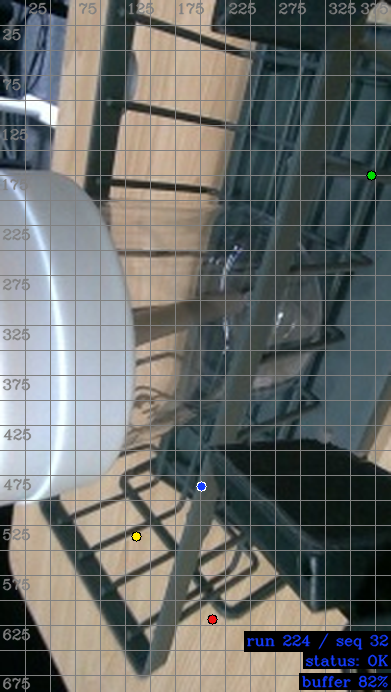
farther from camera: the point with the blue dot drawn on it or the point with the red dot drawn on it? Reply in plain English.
The farther one is the point with the red dot drawn on it.
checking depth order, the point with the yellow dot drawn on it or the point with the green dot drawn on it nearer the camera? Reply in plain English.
The point with the green dot drawn on it is closer.
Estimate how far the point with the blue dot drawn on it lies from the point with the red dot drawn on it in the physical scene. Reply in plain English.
Best guess: 223 mm.
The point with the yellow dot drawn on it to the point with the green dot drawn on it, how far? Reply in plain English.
roughly 325 mm
